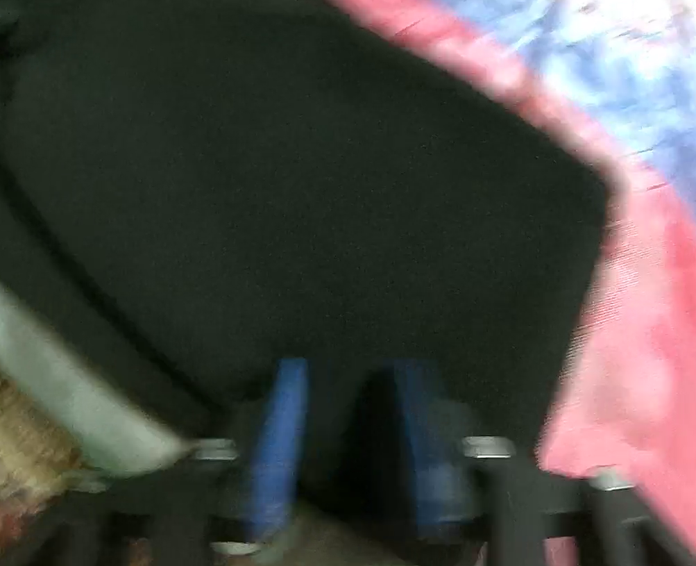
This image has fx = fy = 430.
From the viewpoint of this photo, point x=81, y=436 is 4.9 inches away.
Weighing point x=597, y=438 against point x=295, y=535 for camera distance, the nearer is point x=295, y=535.
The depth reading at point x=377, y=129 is 5.9 inches.
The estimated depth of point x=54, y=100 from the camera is 4.8 inches.
